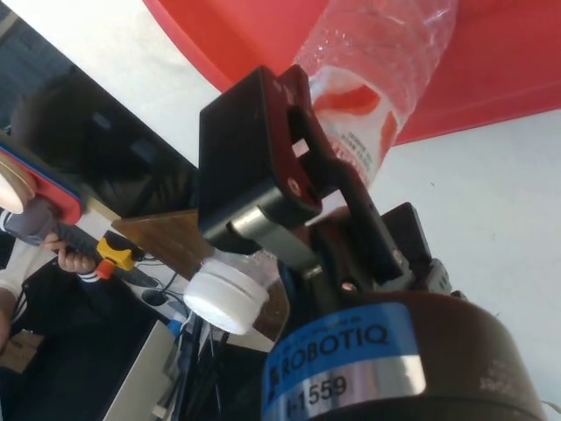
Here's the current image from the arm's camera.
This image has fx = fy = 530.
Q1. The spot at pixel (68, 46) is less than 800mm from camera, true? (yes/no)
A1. Yes.

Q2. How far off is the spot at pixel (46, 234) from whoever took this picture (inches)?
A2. About 48.4in.

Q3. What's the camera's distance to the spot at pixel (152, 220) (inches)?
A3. About 39.9in.

